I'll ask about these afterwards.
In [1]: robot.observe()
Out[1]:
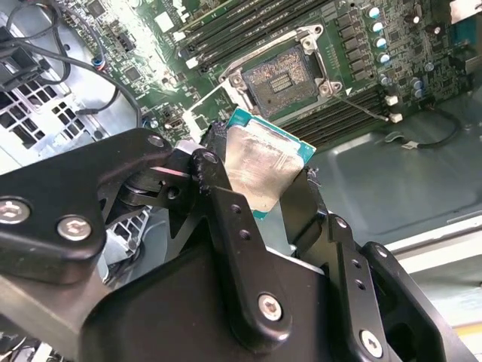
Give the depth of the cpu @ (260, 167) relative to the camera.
147 mm.

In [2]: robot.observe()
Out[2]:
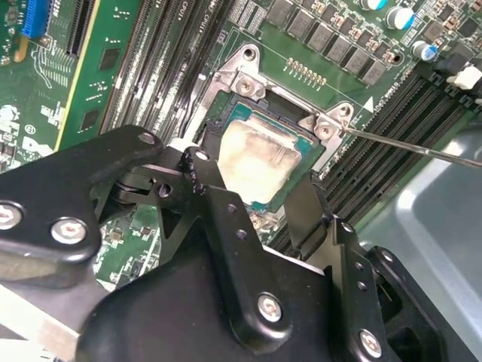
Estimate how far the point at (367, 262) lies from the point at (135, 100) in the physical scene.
123 mm.

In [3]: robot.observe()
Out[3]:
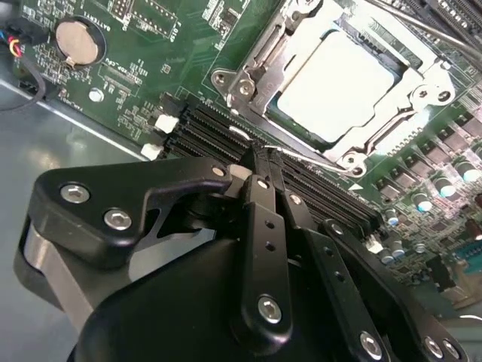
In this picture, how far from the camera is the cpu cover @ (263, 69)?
140 mm.

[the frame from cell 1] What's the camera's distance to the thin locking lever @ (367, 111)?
298 mm.

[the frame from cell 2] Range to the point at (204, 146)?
128 mm.

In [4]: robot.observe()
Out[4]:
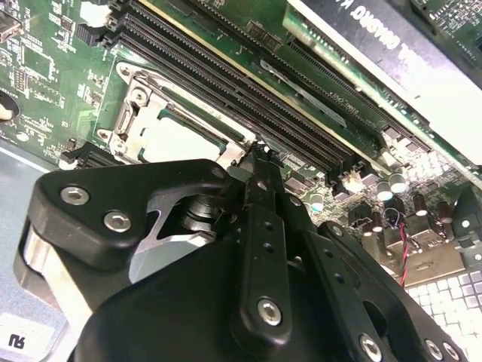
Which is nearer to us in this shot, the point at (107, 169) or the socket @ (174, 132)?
The point at (107, 169).

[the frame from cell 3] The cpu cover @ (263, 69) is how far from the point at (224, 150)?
51 mm.

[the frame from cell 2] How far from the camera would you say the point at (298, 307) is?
74 mm.

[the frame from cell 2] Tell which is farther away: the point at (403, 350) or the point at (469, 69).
The point at (469, 69).

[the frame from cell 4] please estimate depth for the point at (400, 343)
80 mm.

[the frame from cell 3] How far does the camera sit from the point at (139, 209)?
75 mm.

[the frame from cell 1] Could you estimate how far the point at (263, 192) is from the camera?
155 mm.

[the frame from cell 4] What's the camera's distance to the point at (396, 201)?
181 mm.

